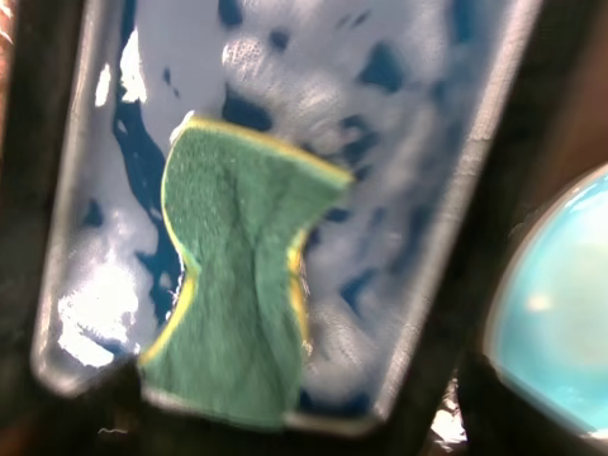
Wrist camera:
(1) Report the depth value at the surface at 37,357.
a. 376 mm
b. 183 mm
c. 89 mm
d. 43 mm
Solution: b
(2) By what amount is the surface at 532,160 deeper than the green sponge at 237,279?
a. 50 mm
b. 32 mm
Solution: b
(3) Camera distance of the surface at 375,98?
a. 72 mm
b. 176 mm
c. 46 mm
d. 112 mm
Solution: b
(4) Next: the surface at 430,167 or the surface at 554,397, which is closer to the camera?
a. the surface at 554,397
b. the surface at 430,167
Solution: b
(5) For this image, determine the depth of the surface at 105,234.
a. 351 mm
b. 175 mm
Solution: b
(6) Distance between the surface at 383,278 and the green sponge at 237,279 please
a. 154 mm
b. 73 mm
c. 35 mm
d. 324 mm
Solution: b
